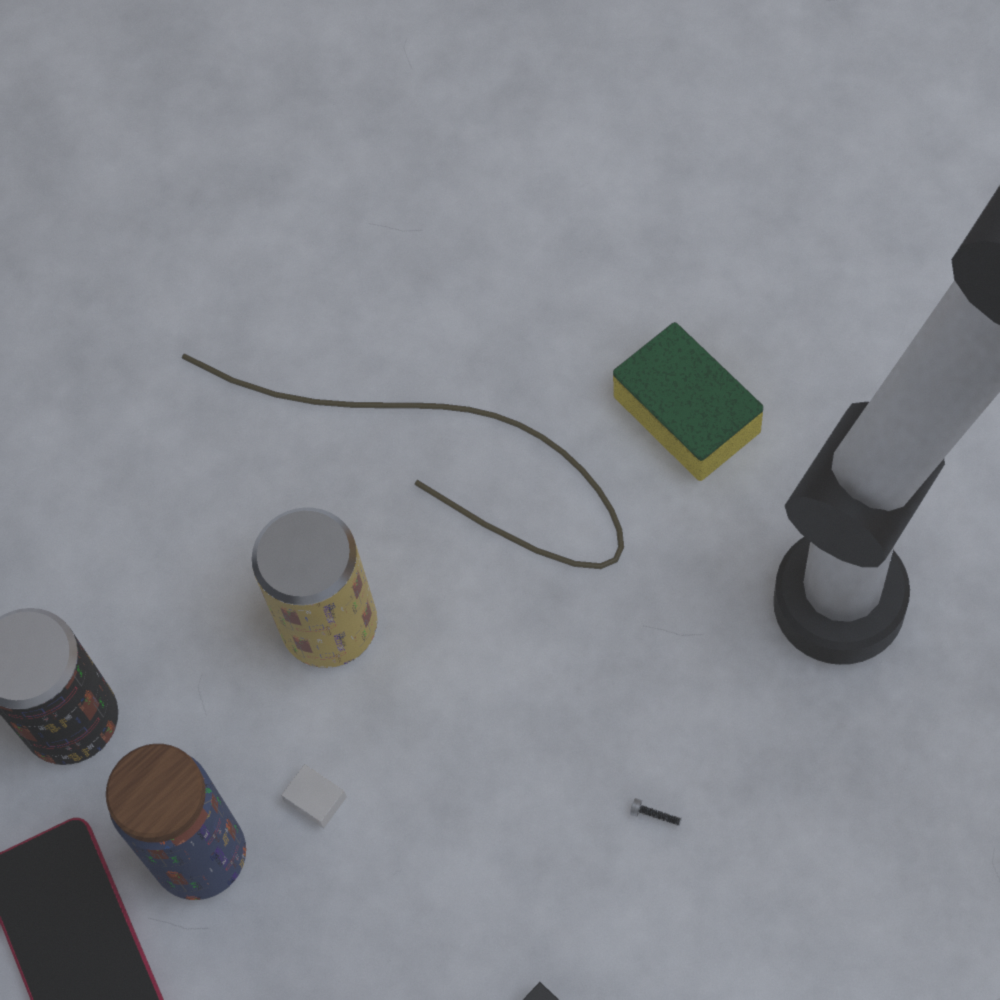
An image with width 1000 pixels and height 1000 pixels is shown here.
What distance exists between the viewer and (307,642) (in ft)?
4.572

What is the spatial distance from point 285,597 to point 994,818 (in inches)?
18.49

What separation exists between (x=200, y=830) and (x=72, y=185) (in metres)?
0.567

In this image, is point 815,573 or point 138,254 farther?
point 138,254

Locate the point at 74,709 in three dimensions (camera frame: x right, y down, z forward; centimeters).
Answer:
(-26.6, 13.1, 135.0)

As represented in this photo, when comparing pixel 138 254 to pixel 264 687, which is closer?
pixel 264 687

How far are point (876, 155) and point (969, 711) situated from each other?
430mm

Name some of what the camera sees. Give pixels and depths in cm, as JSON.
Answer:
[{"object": "can", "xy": [315, 587], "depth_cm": 133.2}]

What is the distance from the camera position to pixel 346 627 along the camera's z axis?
1386 millimetres

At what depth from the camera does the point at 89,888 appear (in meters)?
1.379

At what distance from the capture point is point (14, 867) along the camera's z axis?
54.65 inches

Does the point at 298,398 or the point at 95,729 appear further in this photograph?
the point at 298,398

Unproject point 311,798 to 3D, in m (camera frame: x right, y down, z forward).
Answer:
(-0.121, 0.192, 1.387)

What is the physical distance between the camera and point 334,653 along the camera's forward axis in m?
1.413

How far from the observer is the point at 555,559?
1459mm

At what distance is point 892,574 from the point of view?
1405 mm

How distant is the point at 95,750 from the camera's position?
1415 millimetres

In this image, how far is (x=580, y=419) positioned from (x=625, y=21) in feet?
1.115
